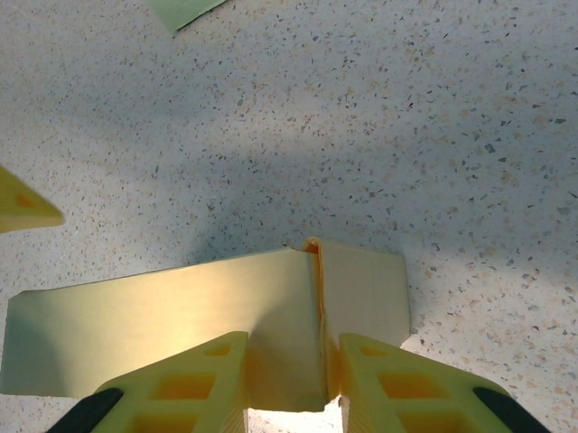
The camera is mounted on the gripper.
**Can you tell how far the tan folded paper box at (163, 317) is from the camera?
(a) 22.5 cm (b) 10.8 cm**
(b) 10.8 cm

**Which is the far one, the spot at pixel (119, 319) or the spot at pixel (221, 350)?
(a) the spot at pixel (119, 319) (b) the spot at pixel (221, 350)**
(a) the spot at pixel (119, 319)

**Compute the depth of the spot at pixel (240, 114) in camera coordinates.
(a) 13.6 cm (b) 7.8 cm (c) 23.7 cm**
(c) 23.7 cm

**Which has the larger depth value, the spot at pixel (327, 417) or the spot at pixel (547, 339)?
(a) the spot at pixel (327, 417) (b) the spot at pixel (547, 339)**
(a) the spot at pixel (327, 417)

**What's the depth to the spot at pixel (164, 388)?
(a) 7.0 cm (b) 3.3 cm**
(a) 7.0 cm

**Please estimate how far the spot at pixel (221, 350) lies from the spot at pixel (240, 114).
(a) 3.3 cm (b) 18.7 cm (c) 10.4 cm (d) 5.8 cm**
(b) 18.7 cm

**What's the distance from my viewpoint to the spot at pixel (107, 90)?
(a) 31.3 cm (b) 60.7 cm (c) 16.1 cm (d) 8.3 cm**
(a) 31.3 cm

